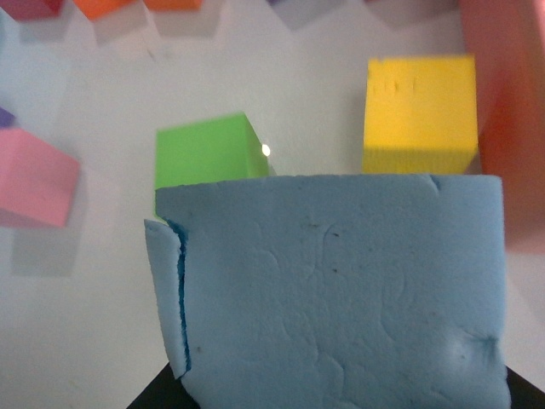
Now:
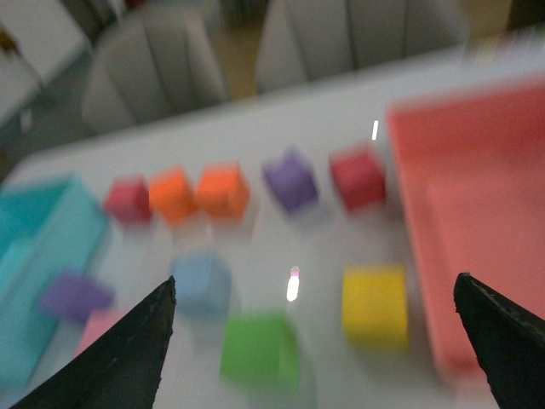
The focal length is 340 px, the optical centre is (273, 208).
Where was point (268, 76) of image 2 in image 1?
out of view
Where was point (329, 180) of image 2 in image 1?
out of view
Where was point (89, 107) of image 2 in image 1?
out of view
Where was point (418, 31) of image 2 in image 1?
out of view
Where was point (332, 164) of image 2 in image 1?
out of view
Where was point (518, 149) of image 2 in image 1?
out of view
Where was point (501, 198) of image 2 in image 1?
out of view
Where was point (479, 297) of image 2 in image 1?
on the gripper
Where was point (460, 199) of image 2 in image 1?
out of view
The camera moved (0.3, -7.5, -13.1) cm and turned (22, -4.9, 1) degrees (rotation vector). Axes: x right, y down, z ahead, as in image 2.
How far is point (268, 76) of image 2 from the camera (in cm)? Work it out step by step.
Match in image 1: out of view, so can't triangulate
Estimated depth ≈ 78.9 cm
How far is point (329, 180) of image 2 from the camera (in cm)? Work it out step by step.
Match in image 1: out of view, so can't triangulate
Estimated depth ≈ 53.2 cm
